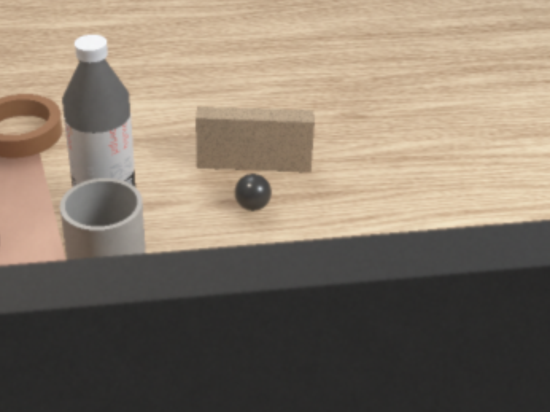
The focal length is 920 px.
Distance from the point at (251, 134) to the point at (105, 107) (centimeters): 19.7
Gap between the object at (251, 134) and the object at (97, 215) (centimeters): 13.2
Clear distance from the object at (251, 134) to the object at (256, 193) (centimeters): 4.5
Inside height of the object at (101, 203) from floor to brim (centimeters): 6.6
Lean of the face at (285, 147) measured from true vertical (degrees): 0
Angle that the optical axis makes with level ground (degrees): 39
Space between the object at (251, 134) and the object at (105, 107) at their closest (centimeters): 8.6
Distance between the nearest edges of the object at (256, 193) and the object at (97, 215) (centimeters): 10.9
